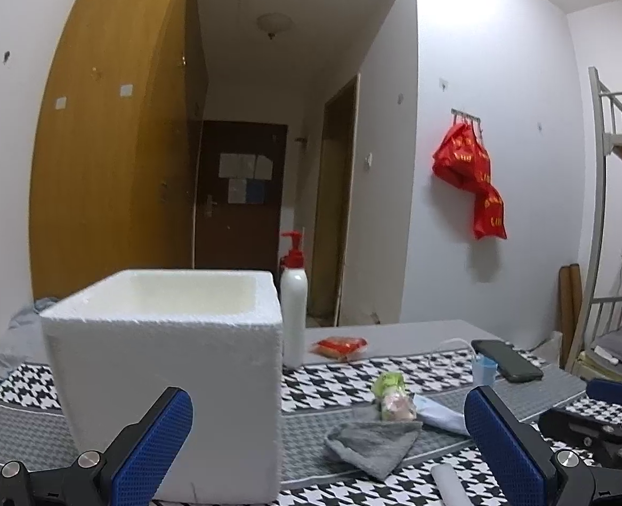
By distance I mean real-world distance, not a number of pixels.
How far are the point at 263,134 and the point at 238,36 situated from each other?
4.809ft

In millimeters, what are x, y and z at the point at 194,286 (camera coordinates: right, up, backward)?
(-124, -34, -333)

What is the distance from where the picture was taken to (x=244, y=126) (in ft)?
12.424

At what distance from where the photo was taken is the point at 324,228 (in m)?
3.020

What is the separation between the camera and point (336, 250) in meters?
3.027

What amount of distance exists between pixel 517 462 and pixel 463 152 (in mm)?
1590

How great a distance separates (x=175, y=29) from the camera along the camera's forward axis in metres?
1.471

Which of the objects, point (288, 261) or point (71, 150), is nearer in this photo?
point (288, 261)

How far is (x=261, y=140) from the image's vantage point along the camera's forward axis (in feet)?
12.650

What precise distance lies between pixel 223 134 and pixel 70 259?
2.894 meters

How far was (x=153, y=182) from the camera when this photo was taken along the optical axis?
169.0 centimetres

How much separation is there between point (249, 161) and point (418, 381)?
3.774 m

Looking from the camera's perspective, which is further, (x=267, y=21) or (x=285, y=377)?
(x=267, y=21)

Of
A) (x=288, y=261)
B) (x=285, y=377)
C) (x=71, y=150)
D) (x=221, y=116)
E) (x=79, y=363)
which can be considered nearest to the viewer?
(x=79, y=363)

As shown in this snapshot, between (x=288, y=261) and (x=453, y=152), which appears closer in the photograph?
(x=288, y=261)

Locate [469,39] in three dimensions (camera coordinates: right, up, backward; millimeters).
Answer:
(883, 1284, -1455)

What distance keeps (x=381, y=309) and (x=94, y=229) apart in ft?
4.998

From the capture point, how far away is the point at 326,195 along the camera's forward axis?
9.774 ft

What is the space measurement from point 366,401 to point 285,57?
3469 mm

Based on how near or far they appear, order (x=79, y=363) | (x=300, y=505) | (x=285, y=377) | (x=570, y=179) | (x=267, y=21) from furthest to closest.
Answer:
(x=267, y=21) → (x=570, y=179) → (x=285, y=377) → (x=300, y=505) → (x=79, y=363)

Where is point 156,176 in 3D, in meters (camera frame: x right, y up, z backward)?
(-0.901, 0.463, -1.741)

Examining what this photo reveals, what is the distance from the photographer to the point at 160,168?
5.977 ft

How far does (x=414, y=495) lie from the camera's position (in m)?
0.217
